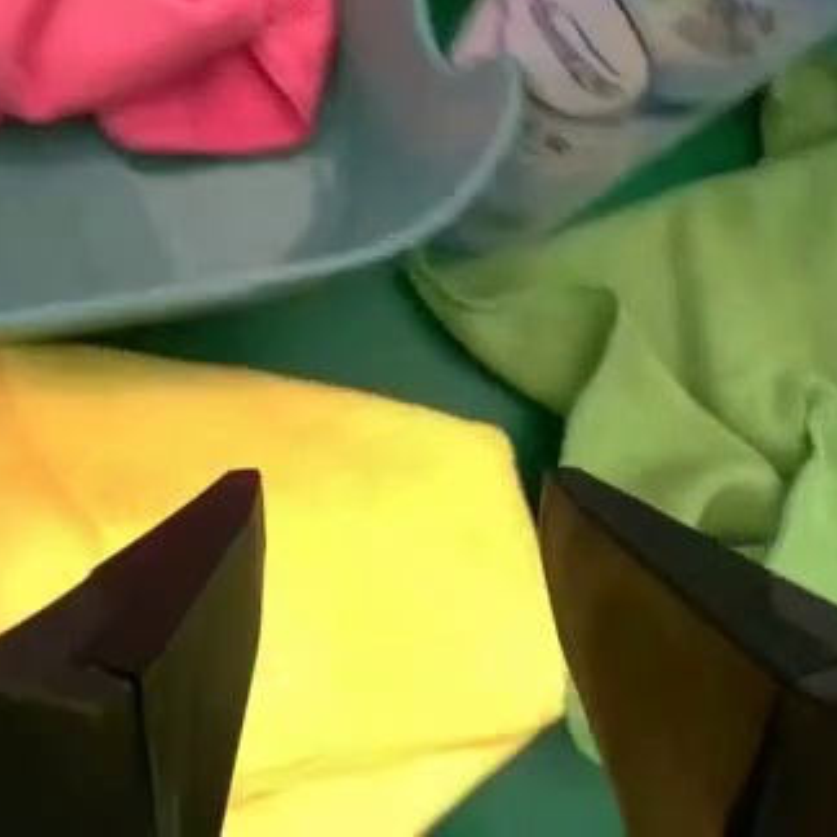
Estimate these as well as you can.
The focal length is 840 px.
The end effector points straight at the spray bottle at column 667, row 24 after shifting 5.0 centimetres right and 6.2 centimetres up.
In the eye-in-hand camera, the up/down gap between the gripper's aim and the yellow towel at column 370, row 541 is 7.2 centimetres down.
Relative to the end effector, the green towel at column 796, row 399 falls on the right.
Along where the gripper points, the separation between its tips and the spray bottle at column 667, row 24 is 6.6 centimetres.
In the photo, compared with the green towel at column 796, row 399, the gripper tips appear lower.
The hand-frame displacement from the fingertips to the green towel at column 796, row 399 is 15.4 centimetres right, 5.5 centimetres down and 17.6 centimetres forward.
